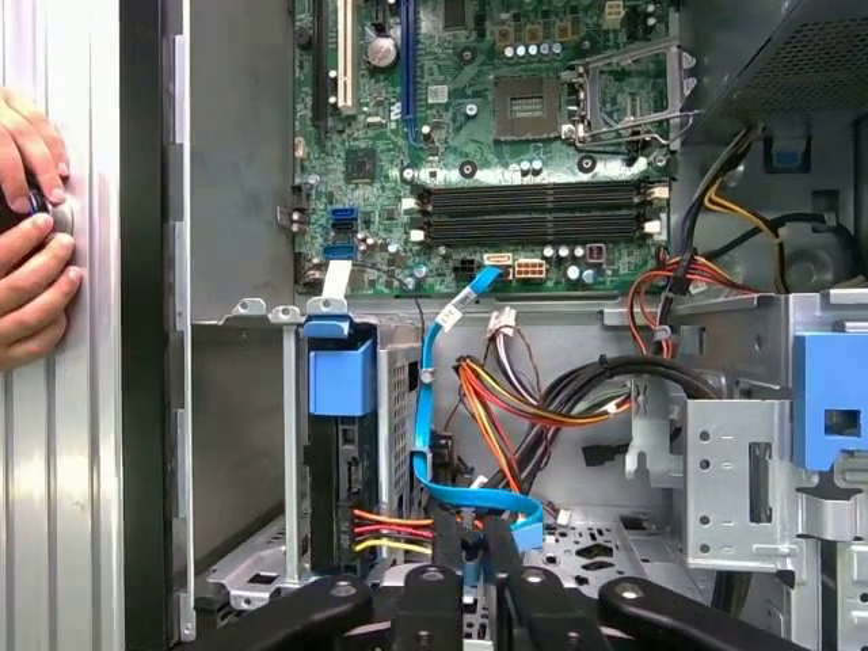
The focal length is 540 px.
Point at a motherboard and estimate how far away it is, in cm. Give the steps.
Location: (475, 134)
Endpoints: (294, 147), (673, 147)
Apparent size = 673 − 294 = 379 px
Actual size ≈ 24.3 cm
Distance = focal length × actual size ÷ apparent size = 540 × 24.3 ÷ 379 = 34.6 cm
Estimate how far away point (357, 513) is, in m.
0.213
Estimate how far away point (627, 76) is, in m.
0.330
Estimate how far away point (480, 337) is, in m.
0.356
